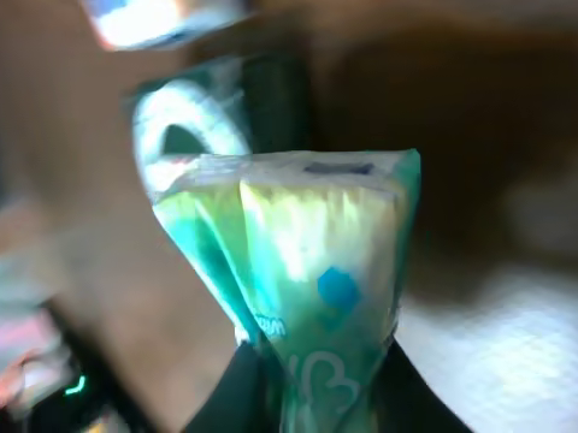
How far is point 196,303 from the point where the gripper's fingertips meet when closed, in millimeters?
156

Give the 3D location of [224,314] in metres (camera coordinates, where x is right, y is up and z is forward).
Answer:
(-0.035, -0.053, 0.214)

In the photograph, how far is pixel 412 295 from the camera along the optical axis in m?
0.114

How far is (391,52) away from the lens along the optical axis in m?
0.092

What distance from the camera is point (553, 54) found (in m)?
0.069

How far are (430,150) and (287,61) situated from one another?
0.046 m

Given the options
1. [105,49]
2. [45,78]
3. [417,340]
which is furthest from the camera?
[45,78]

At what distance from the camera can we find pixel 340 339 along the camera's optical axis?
6.7 centimetres

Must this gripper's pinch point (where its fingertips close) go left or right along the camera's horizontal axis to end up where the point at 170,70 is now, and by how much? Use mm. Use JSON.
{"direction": "left", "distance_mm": 54}

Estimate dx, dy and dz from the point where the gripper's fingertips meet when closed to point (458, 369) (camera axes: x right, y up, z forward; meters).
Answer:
(0.045, -0.011, 0.017)

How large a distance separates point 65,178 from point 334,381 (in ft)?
1.160

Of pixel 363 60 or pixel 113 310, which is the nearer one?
pixel 363 60

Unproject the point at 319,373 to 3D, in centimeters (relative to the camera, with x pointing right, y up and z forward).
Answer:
(0.6, -2.8, 6.9)

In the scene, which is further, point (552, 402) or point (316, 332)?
point (552, 402)

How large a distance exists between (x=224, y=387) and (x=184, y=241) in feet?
0.090

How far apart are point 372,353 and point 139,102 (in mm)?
113

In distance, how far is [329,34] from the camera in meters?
0.103

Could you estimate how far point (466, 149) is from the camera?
87mm

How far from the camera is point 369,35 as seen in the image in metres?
0.095

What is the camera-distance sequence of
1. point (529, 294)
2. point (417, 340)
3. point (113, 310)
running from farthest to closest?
point (113, 310)
point (417, 340)
point (529, 294)

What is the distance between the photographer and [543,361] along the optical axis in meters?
0.092

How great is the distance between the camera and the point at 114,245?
1.045 feet

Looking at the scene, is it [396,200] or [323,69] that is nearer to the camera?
[396,200]

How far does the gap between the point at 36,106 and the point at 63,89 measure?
0.274 feet

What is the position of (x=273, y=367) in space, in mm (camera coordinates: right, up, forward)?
(-3, -29, 75)

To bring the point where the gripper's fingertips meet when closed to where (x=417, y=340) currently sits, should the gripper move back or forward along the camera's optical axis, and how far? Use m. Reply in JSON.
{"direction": "forward", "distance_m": 0.025}
